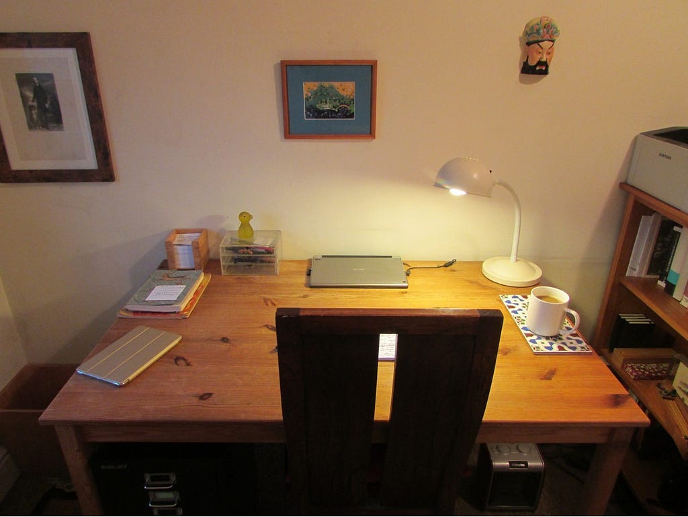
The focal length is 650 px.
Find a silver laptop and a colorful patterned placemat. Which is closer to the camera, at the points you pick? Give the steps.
Silver laptop: at (357, 271), depth ≈ 184.2 cm
Colorful patterned placemat: at (541, 341), depth ≈ 155.3 cm
Comparison: 155.3 < 184.2
Closer to the camera: colorful patterned placemat
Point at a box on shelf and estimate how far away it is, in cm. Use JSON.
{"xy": [646, 363], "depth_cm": 181.7}
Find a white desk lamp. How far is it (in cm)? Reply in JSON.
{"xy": [483, 185], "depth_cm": 159.5}
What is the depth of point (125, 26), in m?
1.674
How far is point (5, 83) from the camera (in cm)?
171.0
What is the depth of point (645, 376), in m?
1.778
